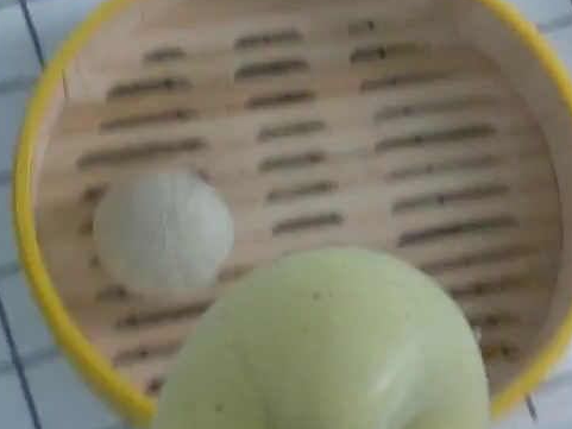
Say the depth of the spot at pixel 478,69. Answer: 0.43 m.
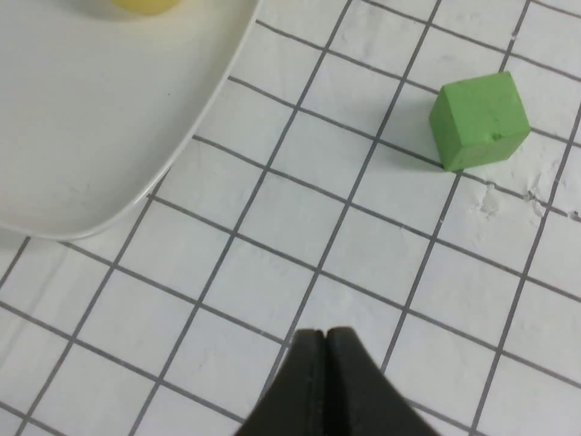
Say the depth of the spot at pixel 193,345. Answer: 0.28 m.
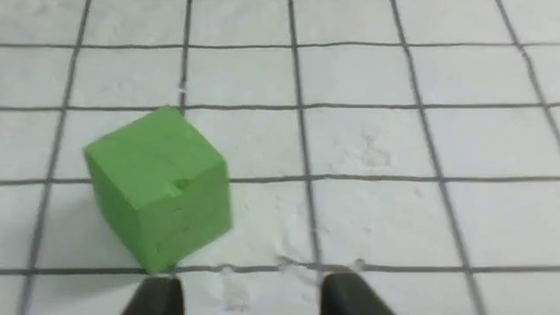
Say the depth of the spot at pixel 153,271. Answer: 0.27 m.
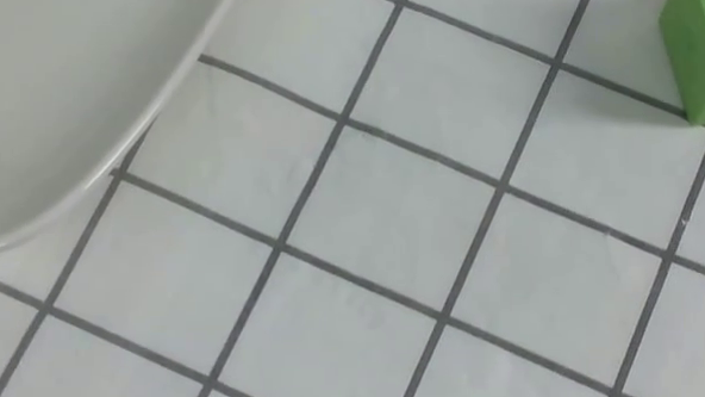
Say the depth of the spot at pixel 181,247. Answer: 0.30 m.
